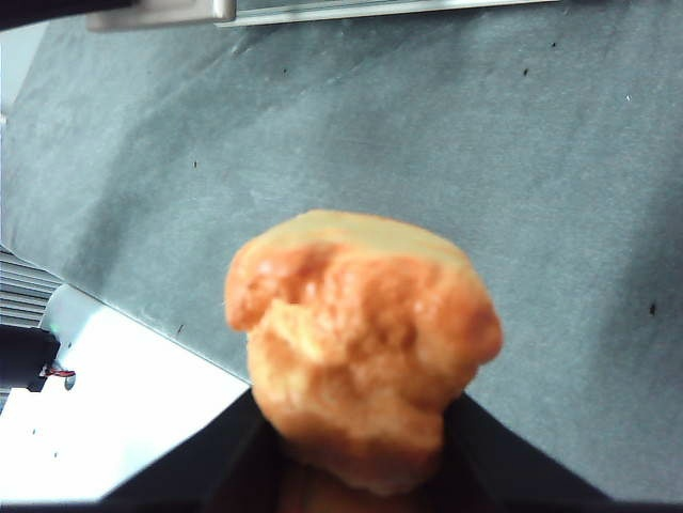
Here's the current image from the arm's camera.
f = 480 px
From this photo, how wide is the golden-orange bread? No need to be exact. Use a full sentence.
The real width of the golden-orange bread is roughly 47 millimeters.
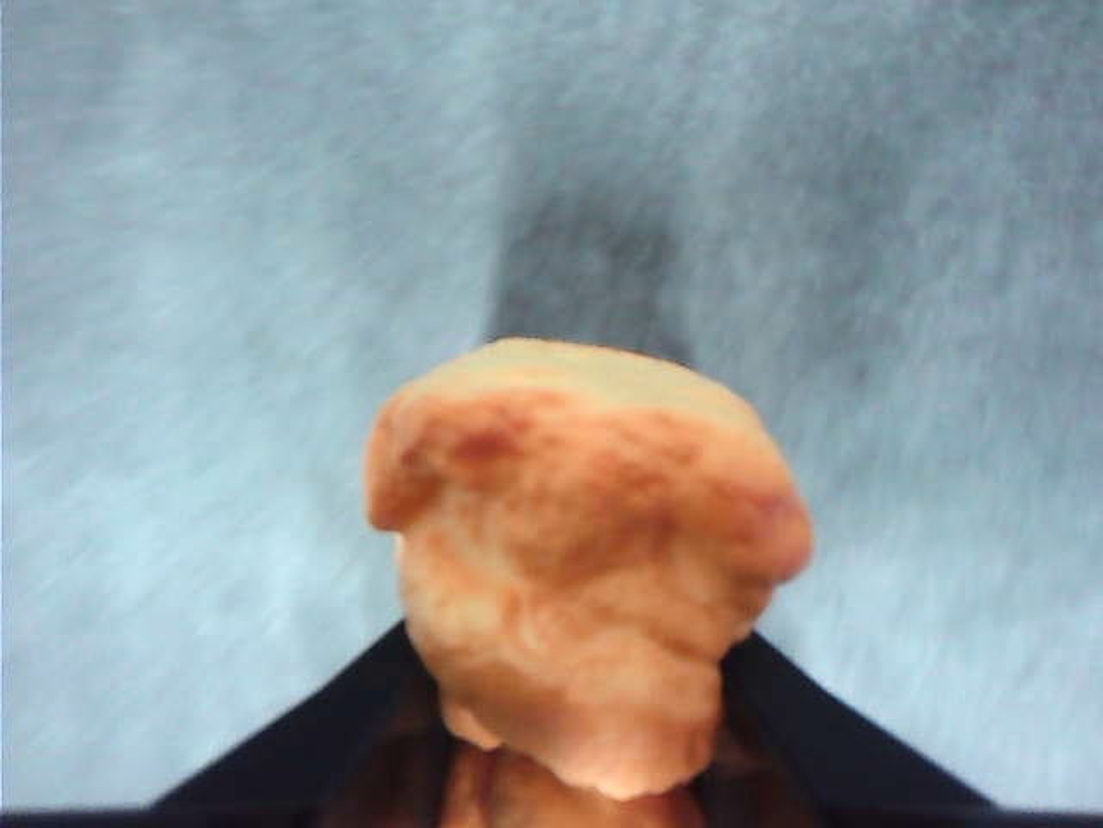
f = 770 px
From this photo, how wide is the bread? No need to be exact. Use a full sentence.
The real width of the bread is roughly 46 millimeters.
